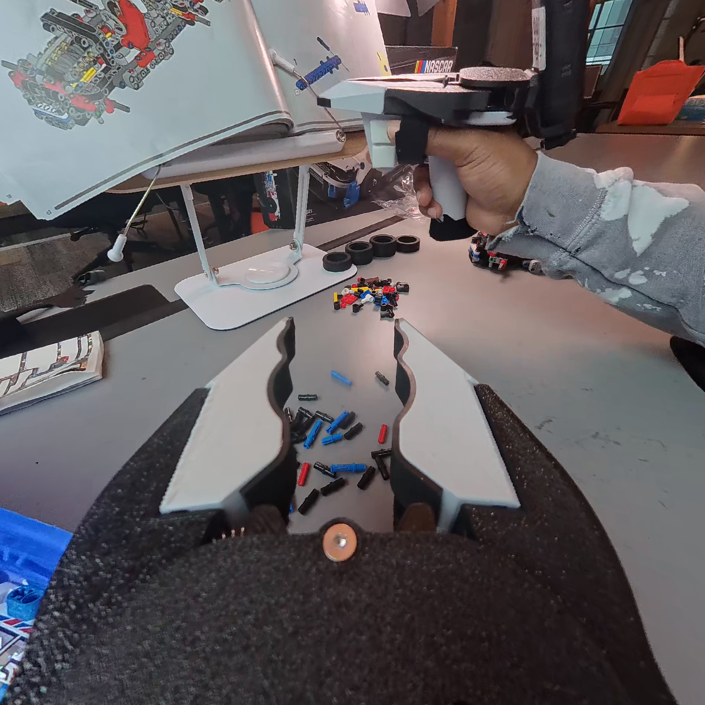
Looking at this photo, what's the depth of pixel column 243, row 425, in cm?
7.9 centimeters.

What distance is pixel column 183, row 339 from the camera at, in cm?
32.9 centimeters.

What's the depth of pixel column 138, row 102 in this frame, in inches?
8.9 inches.

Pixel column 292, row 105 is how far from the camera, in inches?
11.7 inches.

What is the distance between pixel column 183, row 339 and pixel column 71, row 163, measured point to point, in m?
0.167 meters.

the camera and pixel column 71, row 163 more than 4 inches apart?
Yep.

